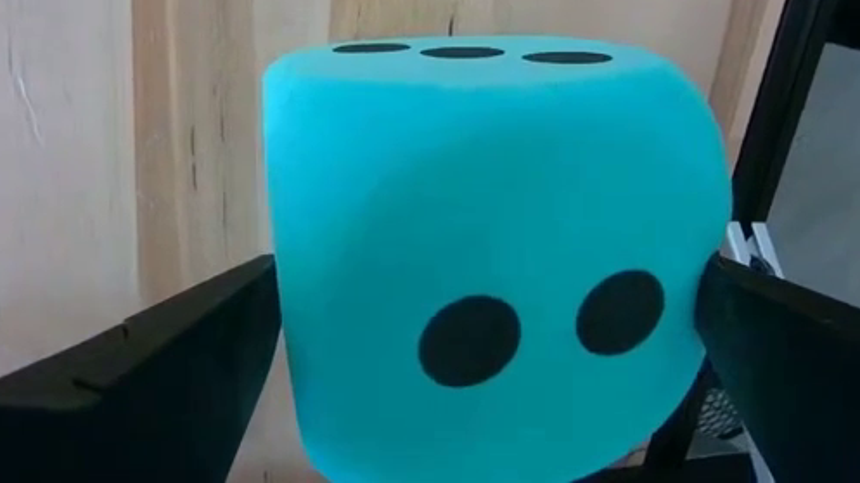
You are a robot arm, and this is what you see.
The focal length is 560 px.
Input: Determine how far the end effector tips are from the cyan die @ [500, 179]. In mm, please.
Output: 35 millimetres
